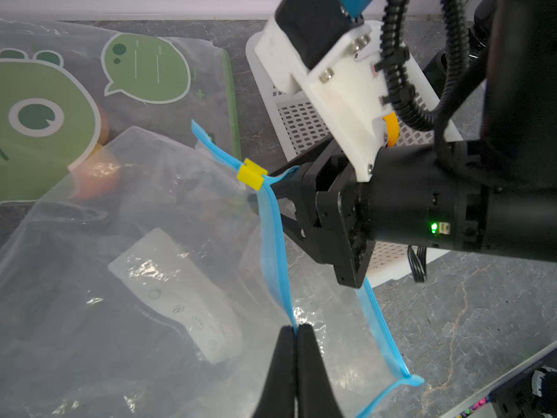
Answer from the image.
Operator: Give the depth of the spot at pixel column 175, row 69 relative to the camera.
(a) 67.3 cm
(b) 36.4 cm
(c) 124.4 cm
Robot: b
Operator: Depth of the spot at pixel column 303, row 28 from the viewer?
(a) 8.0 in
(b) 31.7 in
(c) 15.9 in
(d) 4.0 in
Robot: d
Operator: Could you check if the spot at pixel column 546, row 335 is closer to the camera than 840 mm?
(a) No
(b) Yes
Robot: b
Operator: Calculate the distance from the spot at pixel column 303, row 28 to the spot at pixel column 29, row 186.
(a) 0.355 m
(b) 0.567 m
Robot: a
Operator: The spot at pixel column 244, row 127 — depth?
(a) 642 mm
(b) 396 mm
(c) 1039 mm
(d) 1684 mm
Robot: b
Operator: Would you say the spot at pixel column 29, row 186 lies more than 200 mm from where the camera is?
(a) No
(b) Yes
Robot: b
